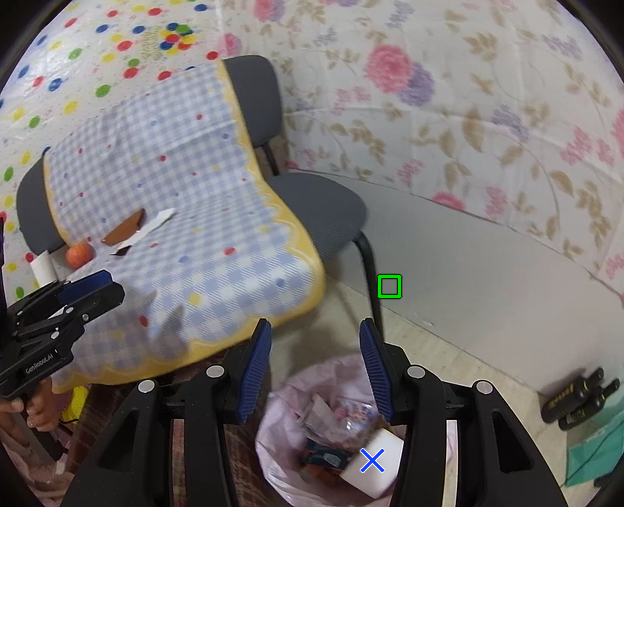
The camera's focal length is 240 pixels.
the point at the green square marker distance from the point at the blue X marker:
20 inches.
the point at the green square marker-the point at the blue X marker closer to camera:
The point at the blue X marker.
